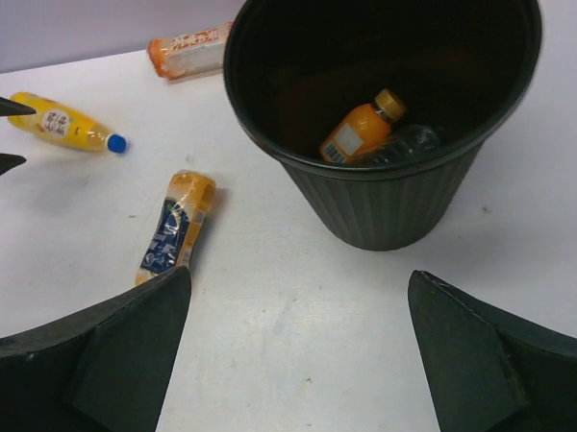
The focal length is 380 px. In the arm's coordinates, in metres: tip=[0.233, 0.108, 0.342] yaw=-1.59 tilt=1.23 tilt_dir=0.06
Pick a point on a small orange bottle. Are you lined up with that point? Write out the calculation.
Small orange bottle: at (363, 129)
Going straight down, the gripper lands at: (360, 338)
Error right in the picture ≈ 0.020 m
Error up in the picture ≈ 0.243 m
Picture right, in the arm's axes = (cos(yaw), sin(yaw)) = (cos(-1.59), sin(-1.59)) = (-0.019, -1.000)
Picture up, in the arm's axes = (-sin(yaw), cos(yaw)) = (1.000, -0.019)
Move = error right × picture right + error up × picture up = 0.020 × (-0.019, -1.000) + 0.243 × (1.000, -0.019) = (0.243, -0.025) m
New position = tip + move = (0.233, 0.108) + (0.243, -0.025) = (0.476, 0.083) m
Distance to move = √(0.243² + (-0.025)²) = 0.244 m
Lined up (within 0.02 m)? 0.244 ≥ 0.02, so no
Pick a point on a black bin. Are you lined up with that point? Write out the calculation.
Black bin: at (304, 61)
Going straight down, the gripper lands at: (360, 338)
Error right in the picture ≈ -0.034 m
Error up in the picture ≈ 0.269 m
Picture right, in the arm's axes = (cos(yaw), sin(yaw)) = (cos(-1.59), sin(-1.59)) = (-0.019, -1.000)
Picture up, in the arm's axes = (-sin(yaw), cos(yaw)) = (1.000, -0.019)
Move = error right × picture right + error up × picture up = -0.034 × (-0.019, -1.000) + 0.269 × (1.000, -0.019) = (0.270, 0.029) m
New position = tip + move = (0.233, 0.108) + (0.270, 0.029) = (0.503, 0.137) m
Distance to move = √(0.270² + 0.029²) = 0.272 m
Lined up (within 0.02 m)? 0.272 ≥ 0.02, so no
